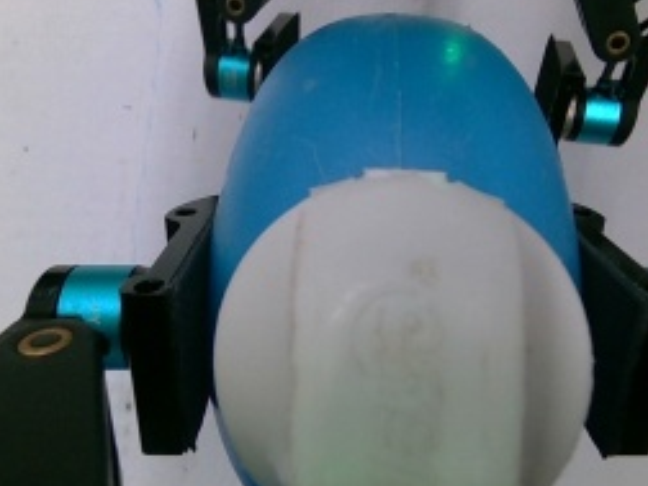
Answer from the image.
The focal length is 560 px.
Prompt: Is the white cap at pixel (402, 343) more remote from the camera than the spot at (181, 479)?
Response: No.

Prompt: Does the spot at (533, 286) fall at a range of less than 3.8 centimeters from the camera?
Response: No.

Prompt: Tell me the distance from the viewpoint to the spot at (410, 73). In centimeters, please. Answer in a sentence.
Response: Relative to the camera, the spot at (410, 73) sits at a depth of 8.6 centimeters.

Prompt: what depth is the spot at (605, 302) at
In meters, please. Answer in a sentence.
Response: The range from the camera to the spot at (605, 302) is 0.087 meters.

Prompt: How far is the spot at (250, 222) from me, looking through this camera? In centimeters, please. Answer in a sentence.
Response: The camera sees the spot at (250, 222) at a depth of 8.3 centimeters.

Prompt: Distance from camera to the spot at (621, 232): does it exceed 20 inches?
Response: No.

